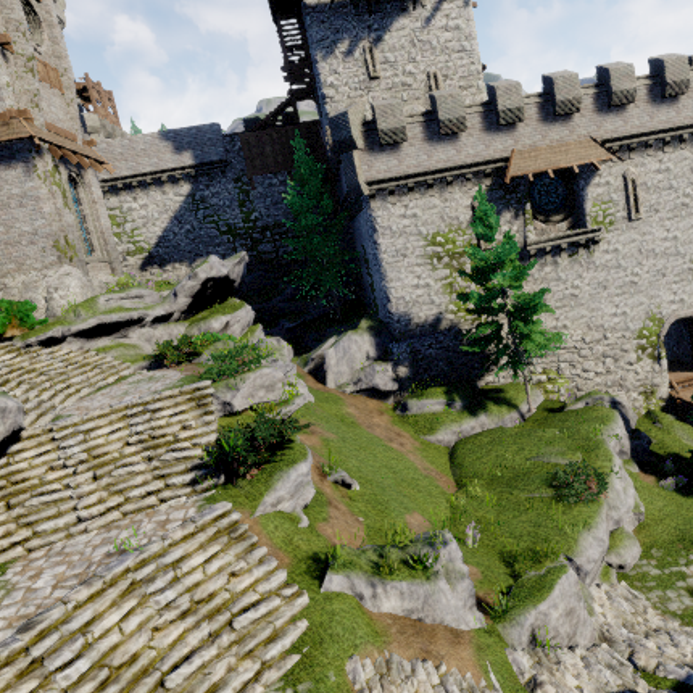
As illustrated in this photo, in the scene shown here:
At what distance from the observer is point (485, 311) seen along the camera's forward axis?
23792 millimetres

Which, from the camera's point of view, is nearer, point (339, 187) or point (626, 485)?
point (626, 485)

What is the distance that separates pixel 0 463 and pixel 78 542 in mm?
3310

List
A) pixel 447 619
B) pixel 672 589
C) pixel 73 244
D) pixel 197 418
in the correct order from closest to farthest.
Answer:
pixel 447 619
pixel 197 418
pixel 672 589
pixel 73 244

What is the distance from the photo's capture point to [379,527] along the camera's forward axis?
14412 mm

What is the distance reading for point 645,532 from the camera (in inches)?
740

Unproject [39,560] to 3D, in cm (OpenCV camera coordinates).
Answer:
(-616, 428, 1169)

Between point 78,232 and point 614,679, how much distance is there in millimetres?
24981

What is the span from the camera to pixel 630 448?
22271 millimetres

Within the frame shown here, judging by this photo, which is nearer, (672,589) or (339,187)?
(672,589)

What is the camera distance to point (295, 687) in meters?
9.11

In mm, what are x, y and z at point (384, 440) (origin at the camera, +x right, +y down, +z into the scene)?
(1704, 3793, 21575)

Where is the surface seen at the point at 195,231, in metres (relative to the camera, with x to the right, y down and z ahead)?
(-10.59, -8.48, 38.03)

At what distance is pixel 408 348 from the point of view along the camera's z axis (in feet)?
85.3

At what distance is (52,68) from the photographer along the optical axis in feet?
79.8

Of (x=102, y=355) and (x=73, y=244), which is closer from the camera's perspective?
(x=102, y=355)

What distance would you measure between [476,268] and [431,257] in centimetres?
321

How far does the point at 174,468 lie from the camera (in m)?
13.5

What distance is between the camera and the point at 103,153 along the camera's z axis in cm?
3636

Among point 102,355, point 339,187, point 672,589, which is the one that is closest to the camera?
point 672,589

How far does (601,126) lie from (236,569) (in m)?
25.8

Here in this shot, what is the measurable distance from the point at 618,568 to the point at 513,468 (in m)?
4.78

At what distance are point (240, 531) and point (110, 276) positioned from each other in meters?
18.6
